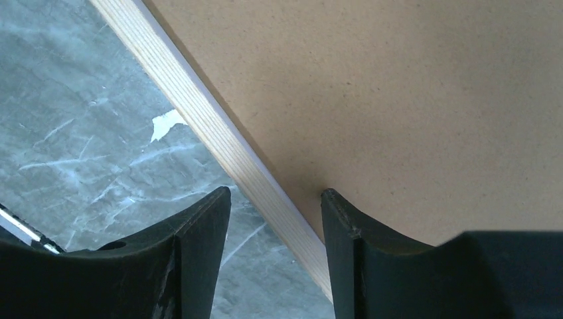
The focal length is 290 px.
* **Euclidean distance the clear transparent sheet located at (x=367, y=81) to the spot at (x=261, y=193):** can't see any clear transparent sheet
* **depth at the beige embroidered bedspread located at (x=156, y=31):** beige embroidered bedspread not found
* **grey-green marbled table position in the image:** (x=80, y=146)
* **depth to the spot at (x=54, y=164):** 16cm
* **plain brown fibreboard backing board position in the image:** (x=411, y=100)
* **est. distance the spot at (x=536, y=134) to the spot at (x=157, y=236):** 19cm
